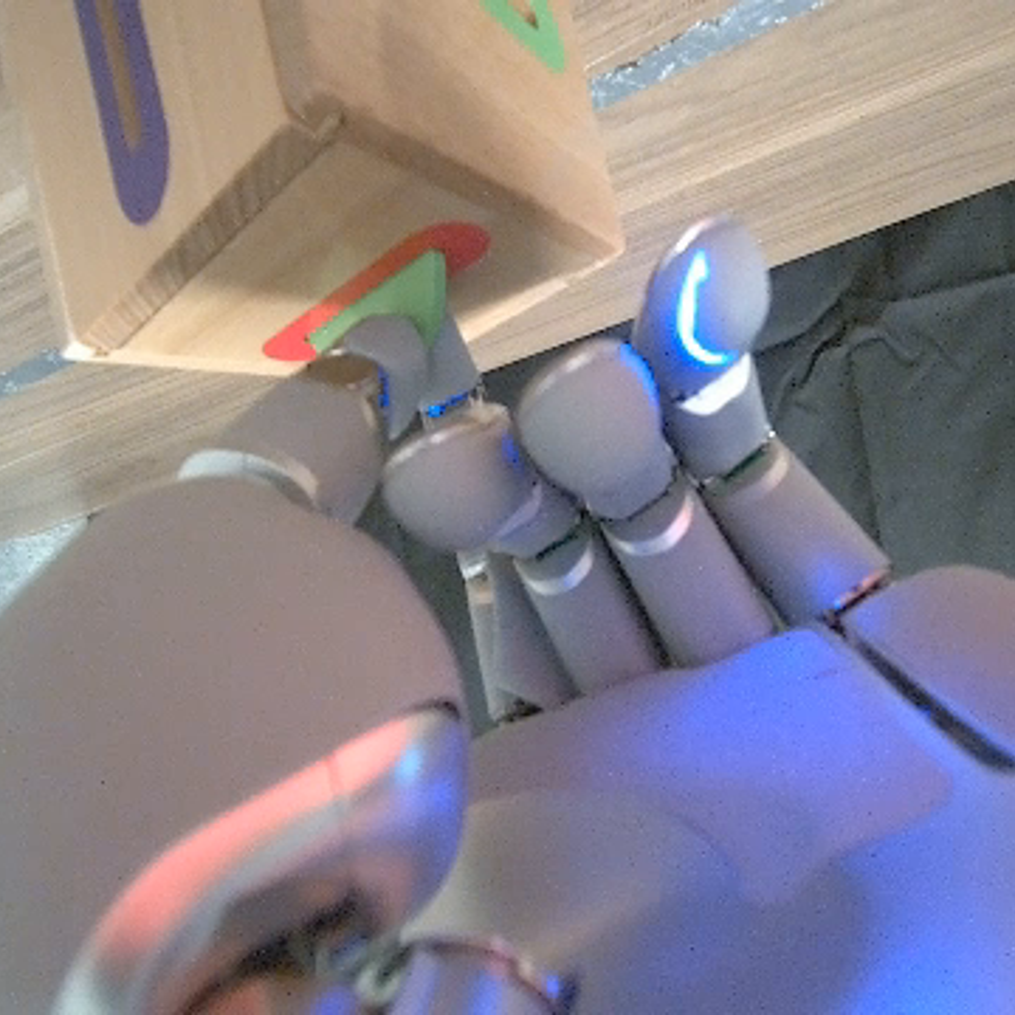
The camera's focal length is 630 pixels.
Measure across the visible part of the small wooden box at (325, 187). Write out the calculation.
Actual size ≈ 11.9 cm
Edge pixels: (38, 187), (610, 187)
Size in pixels = 610 - 38 = 572 px
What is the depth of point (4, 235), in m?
0.23
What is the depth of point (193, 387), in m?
0.41
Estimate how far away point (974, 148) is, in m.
0.36
